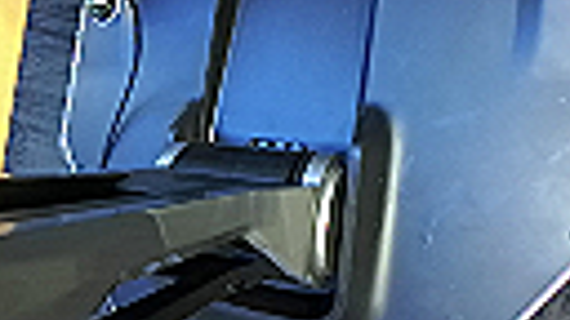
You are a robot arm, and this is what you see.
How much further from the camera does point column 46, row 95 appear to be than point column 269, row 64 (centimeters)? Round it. 48
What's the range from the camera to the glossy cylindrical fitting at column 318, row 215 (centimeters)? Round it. 34
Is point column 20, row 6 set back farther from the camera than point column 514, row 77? yes
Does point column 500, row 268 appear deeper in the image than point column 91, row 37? no
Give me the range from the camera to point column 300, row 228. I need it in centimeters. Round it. 32
